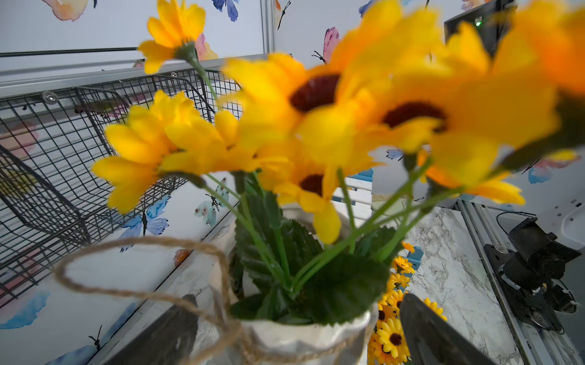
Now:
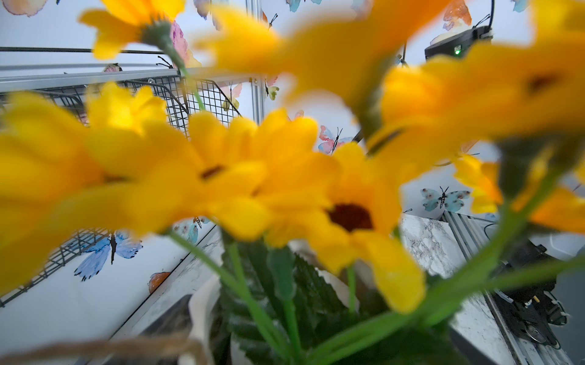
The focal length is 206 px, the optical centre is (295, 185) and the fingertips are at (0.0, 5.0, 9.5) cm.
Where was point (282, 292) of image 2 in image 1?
[273, 223]
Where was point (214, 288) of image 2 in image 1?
[231, 237]
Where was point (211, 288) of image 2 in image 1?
[229, 237]
